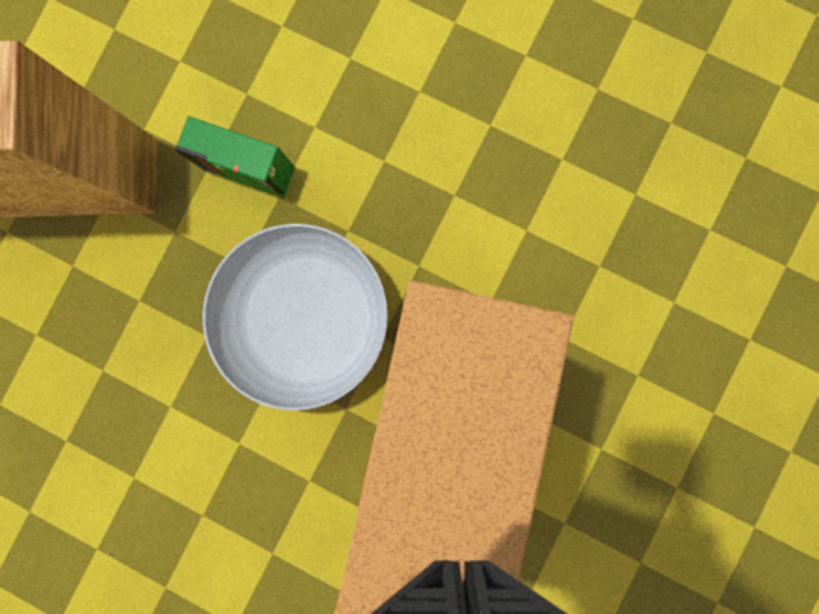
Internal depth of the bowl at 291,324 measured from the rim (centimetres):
3.1 cm
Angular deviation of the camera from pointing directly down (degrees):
4°
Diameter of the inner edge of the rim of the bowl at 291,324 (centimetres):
10.8 cm
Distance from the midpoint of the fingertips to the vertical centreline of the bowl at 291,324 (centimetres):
11.1 cm
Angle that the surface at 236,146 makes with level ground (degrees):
0°
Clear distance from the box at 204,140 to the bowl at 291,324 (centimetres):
2.6 cm
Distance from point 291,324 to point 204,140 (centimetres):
12.4 cm
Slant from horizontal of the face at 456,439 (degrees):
0°
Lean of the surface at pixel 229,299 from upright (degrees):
34°
